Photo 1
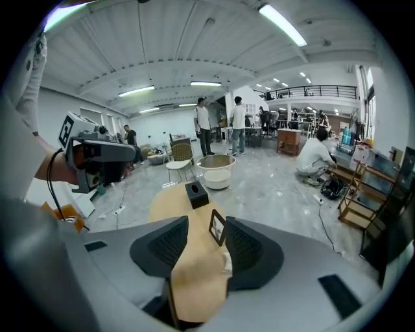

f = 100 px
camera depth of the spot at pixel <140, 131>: 4.76 m
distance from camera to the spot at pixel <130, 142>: 2.88 m
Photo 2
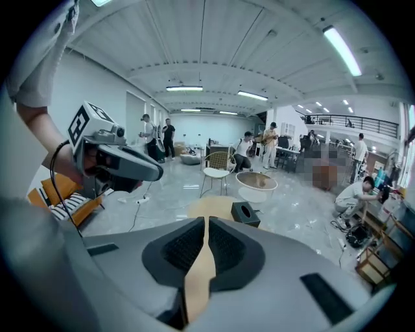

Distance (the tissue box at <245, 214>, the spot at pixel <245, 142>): 2.36 m
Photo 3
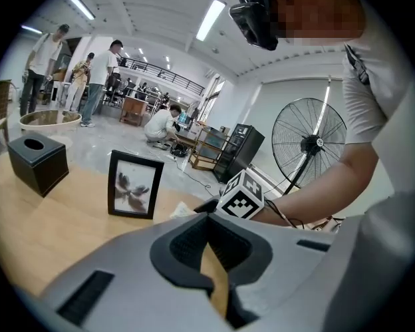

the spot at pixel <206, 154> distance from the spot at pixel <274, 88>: 2.28 m
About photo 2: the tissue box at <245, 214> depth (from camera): 0.61 m
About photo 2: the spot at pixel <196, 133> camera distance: 5.23 m
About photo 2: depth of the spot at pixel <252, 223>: 0.50 m
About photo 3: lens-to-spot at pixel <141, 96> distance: 2.57 m
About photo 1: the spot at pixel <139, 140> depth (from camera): 4.94 m
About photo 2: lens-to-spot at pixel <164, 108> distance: 4.47 m
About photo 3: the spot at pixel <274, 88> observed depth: 1.70 m
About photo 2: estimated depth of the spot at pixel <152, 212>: 1.16 m
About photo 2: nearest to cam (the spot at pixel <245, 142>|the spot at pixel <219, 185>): The spot at pixel <219, 185>
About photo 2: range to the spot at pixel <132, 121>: 2.34 m
